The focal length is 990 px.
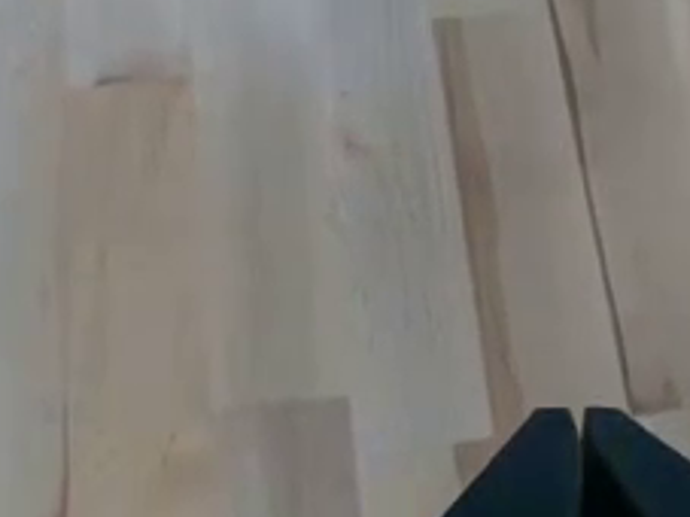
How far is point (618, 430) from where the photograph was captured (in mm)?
97

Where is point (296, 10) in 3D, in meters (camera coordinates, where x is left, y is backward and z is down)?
(0.016, -0.372, -0.090)

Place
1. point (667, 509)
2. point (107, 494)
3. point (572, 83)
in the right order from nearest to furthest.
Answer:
point (667, 509) < point (107, 494) < point (572, 83)

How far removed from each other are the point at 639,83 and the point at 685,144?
28mm

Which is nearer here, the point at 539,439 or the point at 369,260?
the point at 539,439

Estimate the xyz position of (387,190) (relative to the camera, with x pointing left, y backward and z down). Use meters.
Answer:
(-0.016, -0.342, -0.023)

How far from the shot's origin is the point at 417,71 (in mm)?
358

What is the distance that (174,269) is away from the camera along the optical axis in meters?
0.339

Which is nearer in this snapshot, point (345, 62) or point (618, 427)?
point (618, 427)

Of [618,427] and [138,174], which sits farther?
[138,174]

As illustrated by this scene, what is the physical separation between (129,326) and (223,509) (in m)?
0.067

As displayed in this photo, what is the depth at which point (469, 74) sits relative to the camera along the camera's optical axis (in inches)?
14.01

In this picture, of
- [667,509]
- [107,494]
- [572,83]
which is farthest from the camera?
[572,83]

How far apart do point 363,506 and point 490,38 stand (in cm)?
17.2

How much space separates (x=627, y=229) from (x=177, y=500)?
16.9 centimetres

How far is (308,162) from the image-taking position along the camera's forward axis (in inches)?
13.72

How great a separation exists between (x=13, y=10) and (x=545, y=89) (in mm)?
193

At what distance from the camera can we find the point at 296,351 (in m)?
0.324

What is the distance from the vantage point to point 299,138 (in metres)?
0.352

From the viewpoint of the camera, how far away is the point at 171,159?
354 mm

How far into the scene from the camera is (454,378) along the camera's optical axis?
0.315 m

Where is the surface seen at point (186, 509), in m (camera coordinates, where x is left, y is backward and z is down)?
(0.046, -0.309, 0.076)

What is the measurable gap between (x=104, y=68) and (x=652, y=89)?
0.194 metres
